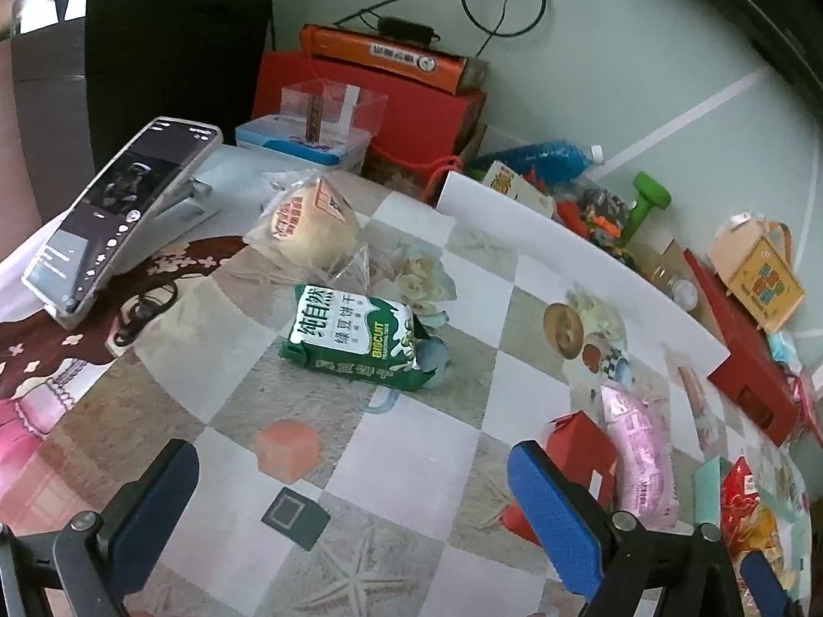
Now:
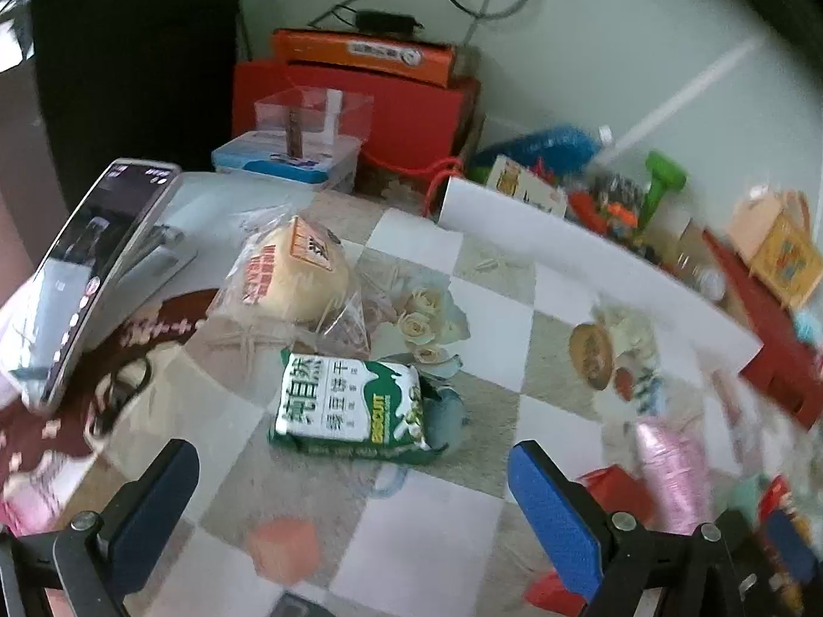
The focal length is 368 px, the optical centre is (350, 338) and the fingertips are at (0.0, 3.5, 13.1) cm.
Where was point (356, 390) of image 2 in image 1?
[360, 317]
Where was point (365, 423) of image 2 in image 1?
[367, 342]
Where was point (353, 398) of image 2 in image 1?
[357, 322]
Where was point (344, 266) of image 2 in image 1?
[355, 226]
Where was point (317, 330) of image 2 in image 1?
[329, 272]
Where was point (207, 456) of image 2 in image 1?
[224, 366]
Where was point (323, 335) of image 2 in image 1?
[333, 277]
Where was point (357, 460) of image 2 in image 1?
[356, 380]
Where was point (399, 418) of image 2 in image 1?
[396, 342]
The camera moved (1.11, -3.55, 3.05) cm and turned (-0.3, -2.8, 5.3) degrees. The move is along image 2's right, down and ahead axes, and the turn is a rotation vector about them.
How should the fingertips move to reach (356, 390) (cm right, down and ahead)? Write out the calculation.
Match in image 1: (360, 317)
Lens distortion: small
With the camera's turn undone = (360, 317) rotated by (0.3, 2.8, -5.3) degrees = (376, 313)
Shift in y = 313 - 390 = -77 px
Pixels from centre = 313 - 338 = -25 px
Depth = (focal length * move down - pixels from centre * move ahead) / shift = (368 * (-3.55) - (-25) * 3.05) / (-77) = (-1306.4 - (-76.25)) / (-77) = -1230.15 / (-77) = 16.0 cm
Right of the camera = (x - centre x) * depth / focal length = (356 - 350) * 16.0 / 368 = 0.3 cm
Down from the camera = (y - centre y) * depth / focal length = (390 - 338) * 16.0 / 368 = 2.3 cm
Offset = (right, down, depth) - fingertips = (0.3, 2.3, 16.0) - (0.0, 3.5, 13.1) = (0.3, -1.2, 2.9) cm
Between the fingers? no
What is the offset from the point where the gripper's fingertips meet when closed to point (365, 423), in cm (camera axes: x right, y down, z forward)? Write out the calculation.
Match in image 1: (367, 342)
Lens distortion: small
With the camera's turn undone = (367, 342) rotated by (0.3, 2.8, -5.3) degrees = (385, 338)
Shift in y = 338 - 423 = -85 px
Pixels from centre = 338 - 338 = 0 px
Depth = (focal length * move down - pixels from centre * move ahead) / shift = (368 * (-3.55) - 0 * 3.05) / (-85) = (-1306.4 - 0) / (-85) = -1306.4 / (-85) = 15.4 cm
Right of the camera = (x - centre x) * depth / focal length = (365 - 350) * 15.4 / 368 = 0.6 cm
Down from the camera = (y - centre y) * depth / focal length = (423 - 338) * 15.4 / 368 = 3.6 cm
Offset = (right, down, depth) - fingertips = (0.6, 3.6, 15.4) - (0.0, 3.5, 13.1) = (0.6, 0.1, 2.3) cm
Between the fingers? no
